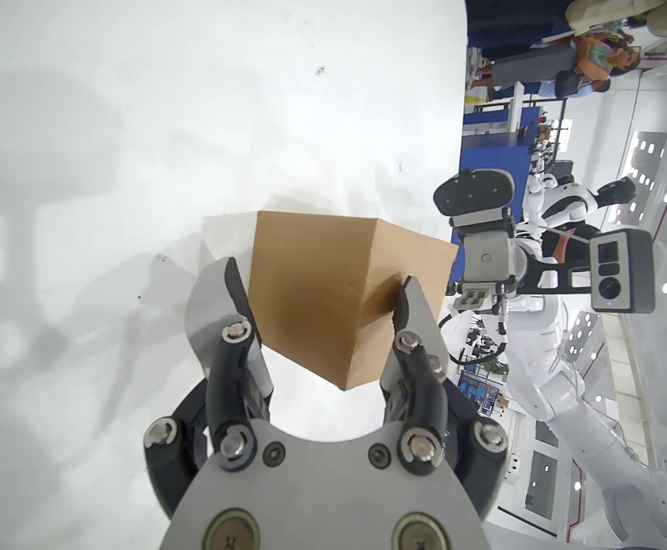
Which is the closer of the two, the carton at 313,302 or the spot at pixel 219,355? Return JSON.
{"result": "spot at pixel 219,355"}
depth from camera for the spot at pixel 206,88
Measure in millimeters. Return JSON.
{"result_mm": 115}
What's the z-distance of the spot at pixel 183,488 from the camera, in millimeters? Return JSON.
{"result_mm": 61}
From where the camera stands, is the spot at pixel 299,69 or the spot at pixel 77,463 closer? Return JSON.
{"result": "spot at pixel 77,463"}
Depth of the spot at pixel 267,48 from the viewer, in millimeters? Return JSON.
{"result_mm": 134}
